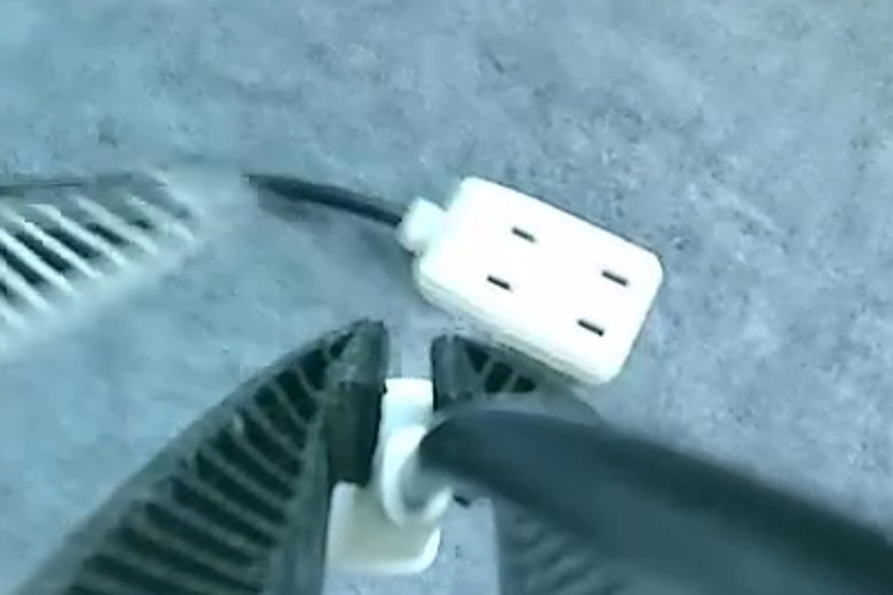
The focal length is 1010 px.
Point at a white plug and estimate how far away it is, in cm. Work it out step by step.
Location: (562, 290)
Endpoints: (409, 214), (640, 329)
Apparent span = sqrt((640 - 409)**2 + (329 - 214)**2) = 258 px
Physical span ~ 5.7 cm
Depth = focal length * physical span / apparent span = 1010 * 5.7 / 258 = 22.3 cm
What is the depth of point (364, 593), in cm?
21.6
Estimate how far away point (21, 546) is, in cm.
21.8
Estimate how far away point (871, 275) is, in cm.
23.8
